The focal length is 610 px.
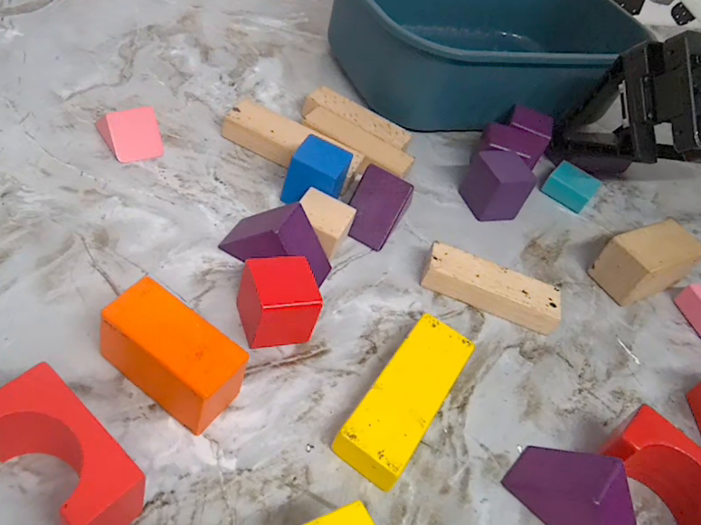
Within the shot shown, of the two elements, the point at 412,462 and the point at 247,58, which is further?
the point at 247,58

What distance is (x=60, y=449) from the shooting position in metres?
0.204

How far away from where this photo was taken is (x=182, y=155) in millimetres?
352

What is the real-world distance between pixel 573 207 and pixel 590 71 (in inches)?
3.95

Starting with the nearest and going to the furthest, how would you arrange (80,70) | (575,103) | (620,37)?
(80,70), (575,103), (620,37)

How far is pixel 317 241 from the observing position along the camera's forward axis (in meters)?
0.319

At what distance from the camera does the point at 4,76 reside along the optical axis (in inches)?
13.73

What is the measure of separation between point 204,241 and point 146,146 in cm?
7.4

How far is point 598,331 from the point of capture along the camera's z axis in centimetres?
36.4

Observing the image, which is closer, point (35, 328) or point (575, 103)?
point (35, 328)

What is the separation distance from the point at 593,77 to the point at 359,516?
0.382 meters

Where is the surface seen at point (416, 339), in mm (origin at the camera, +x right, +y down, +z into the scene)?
(29, 35, 292)

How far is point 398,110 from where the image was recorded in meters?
0.449

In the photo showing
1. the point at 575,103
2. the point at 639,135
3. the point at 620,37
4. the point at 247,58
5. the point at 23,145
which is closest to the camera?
the point at 23,145

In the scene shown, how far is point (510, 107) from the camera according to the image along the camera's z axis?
47.4 centimetres

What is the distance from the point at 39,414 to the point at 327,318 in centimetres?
14.7

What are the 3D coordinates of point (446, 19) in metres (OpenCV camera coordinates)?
(0.080, -0.202, 0.580)

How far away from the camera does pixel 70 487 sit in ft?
0.672

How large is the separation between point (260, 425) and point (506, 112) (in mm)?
318

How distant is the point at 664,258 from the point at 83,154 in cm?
33.5

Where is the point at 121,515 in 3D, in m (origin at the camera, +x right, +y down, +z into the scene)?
(-0.078, 0.080, 0.192)

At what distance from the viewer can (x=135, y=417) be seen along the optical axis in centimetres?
23.2

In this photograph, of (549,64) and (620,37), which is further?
(620,37)
